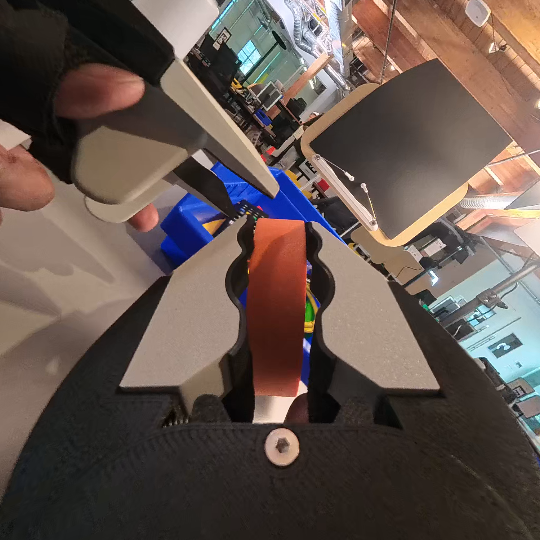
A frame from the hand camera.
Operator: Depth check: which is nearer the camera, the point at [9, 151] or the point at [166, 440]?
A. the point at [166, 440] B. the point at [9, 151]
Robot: A
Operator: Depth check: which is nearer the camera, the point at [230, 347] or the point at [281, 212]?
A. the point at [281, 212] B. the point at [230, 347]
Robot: B
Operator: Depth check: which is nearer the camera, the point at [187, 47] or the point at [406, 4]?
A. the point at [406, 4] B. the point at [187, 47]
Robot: B
